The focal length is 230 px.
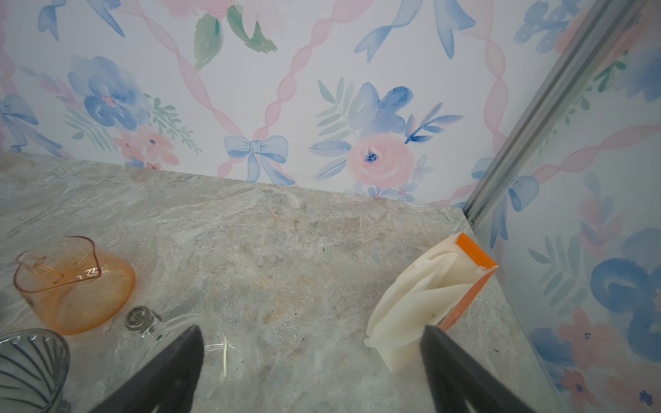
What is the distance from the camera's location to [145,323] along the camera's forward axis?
22.4cm

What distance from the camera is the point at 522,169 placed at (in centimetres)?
44.0

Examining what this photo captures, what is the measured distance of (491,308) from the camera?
0.368 m

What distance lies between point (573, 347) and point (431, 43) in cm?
46.4

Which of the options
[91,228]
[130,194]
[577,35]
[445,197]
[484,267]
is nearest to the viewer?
[484,267]

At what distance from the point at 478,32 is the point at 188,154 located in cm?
59.0

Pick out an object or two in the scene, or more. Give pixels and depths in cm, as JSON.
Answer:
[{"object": "orange plastic holder", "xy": [476, 258], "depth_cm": 27.6}]

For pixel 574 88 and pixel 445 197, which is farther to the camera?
pixel 445 197

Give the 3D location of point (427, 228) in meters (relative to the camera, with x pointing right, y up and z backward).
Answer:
(0.239, -0.044, -0.481)

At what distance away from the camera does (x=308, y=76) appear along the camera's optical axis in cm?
41.6

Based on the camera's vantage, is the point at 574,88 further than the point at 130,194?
No

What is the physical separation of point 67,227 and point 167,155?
0.221m

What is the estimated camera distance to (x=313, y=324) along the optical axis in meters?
0.334

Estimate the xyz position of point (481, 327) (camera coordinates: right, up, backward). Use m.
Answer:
(0.253, -0.170, -0.346)

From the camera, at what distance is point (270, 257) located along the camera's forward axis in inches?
15.96

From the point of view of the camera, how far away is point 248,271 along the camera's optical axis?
1.265ft

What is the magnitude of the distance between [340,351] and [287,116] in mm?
394

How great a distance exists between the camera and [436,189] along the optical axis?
532mm
